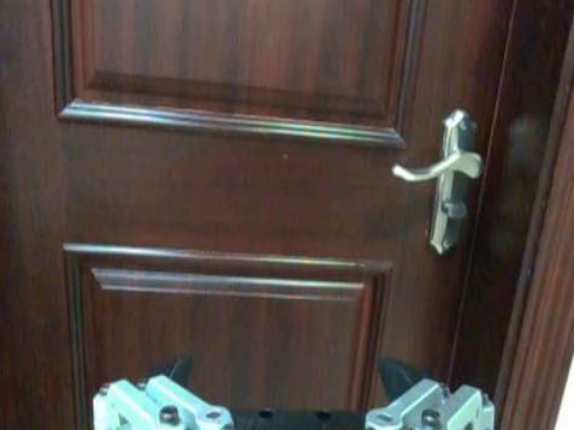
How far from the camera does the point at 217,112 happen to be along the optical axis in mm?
497

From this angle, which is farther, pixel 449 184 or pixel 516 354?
pixel 449 184

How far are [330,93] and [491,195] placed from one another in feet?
0.79

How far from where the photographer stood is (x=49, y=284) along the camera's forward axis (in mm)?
508

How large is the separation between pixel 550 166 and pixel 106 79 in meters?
0.53

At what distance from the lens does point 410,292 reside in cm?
58.0

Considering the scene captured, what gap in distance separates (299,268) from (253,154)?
13.6 centimetres

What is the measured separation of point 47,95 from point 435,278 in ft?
1.80

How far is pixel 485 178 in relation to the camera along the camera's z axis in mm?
545

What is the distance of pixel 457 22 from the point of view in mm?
515

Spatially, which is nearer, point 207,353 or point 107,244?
point 107,244

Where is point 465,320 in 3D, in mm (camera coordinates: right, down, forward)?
(257, 115, 576)

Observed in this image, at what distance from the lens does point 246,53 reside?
0.49m

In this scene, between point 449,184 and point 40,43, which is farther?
point 449,184

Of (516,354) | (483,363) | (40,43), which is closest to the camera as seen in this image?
(40,43)

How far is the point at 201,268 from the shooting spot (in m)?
0.53

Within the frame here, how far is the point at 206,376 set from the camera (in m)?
0.56

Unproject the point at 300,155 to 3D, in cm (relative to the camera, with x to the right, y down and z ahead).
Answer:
(1.7, -5.8, 52.0)

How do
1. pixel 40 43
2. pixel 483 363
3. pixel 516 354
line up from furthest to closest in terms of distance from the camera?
pixel 483 363, pixel 516 354, pixel 40 43

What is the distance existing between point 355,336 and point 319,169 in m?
0.20

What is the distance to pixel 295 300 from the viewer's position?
1.834 ft

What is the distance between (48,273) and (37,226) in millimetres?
50

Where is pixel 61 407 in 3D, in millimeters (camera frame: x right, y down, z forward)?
(-329, 212, 544)
